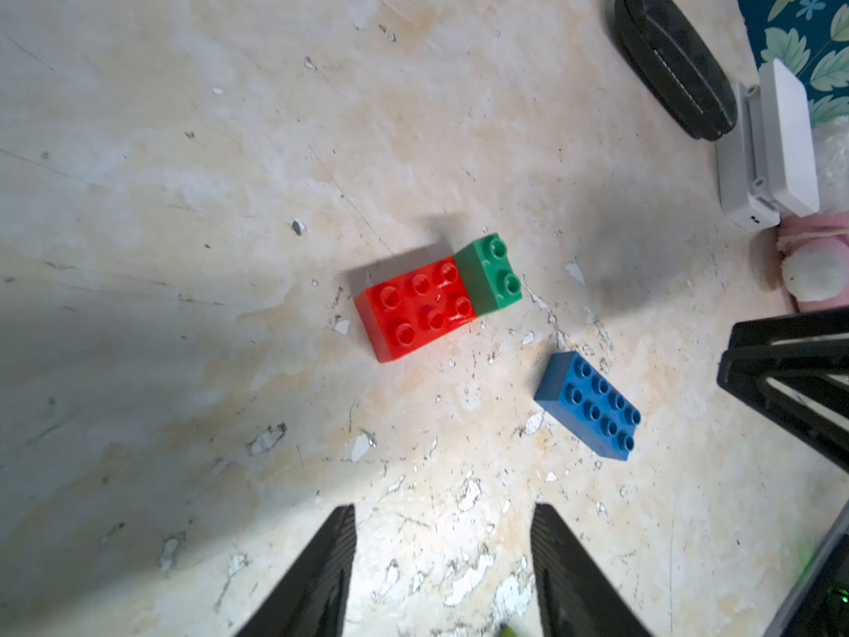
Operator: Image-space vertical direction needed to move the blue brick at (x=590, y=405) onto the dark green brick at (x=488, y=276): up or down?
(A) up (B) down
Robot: (A)
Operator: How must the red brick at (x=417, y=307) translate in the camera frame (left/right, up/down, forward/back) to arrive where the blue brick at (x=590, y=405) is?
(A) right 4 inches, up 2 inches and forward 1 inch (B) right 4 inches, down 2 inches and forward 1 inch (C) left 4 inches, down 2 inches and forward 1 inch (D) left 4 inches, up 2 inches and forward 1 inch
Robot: (B)
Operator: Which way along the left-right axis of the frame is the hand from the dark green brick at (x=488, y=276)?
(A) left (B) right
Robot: (A)
